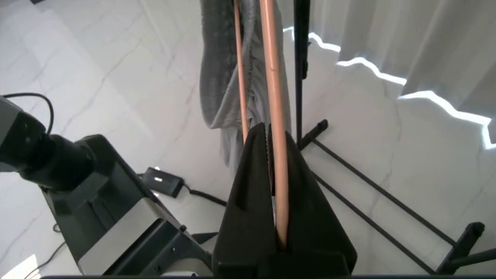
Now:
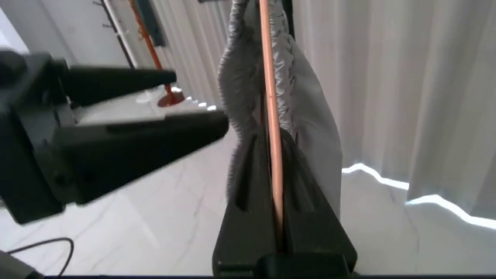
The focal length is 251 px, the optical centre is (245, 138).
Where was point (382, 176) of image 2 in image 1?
[381, 71]
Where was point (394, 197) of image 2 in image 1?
[388, 91]
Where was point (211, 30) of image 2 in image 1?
out of view
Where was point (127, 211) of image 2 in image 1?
[119, 99]
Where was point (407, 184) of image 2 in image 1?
[404, 80]
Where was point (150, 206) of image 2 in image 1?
[142, 94]
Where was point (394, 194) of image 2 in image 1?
[388, 89]
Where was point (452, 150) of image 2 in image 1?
[463, 41]
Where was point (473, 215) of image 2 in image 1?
[460, 110]
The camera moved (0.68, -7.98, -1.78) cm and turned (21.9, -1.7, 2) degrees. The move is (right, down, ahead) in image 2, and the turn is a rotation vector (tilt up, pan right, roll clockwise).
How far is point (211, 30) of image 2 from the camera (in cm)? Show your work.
Match in image 1: out of view, so can't triangulate
Depth by eye ≈ 190.5 cm
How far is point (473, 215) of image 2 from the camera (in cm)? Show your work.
Match in image 1: (460, 110)
Lens distortion: too large to triangulate
Depth by eye ≈ 112.4 cm
